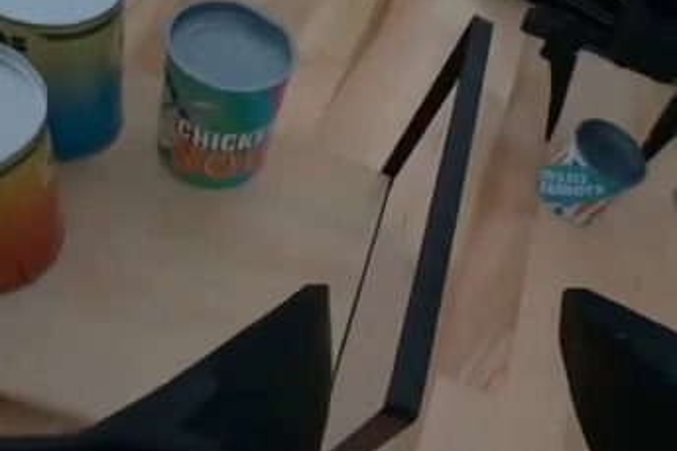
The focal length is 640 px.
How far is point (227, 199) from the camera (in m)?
0.363
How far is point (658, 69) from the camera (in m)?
0.438
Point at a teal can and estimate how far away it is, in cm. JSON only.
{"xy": [229, 44], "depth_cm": 31.7}
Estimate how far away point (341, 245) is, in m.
0.374
